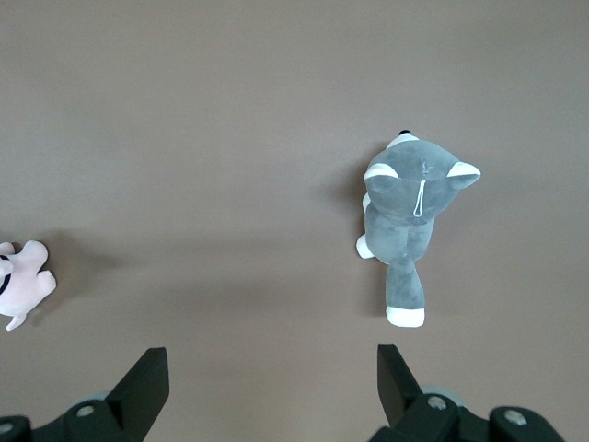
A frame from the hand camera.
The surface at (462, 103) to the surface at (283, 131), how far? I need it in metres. 0.293 m
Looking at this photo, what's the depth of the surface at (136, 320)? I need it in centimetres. 61.6 cm
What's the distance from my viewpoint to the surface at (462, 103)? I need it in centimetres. 57.3 cm
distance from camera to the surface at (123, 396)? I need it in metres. 0.115 m
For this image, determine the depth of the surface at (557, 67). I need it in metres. 0.564 m
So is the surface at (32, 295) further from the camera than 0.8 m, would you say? nope
